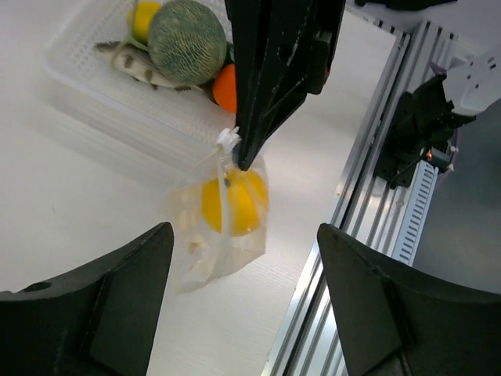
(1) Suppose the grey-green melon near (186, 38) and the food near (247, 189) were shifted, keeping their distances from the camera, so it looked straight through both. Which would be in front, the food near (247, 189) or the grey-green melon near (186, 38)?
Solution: the food
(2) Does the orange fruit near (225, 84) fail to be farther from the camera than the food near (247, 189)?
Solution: no
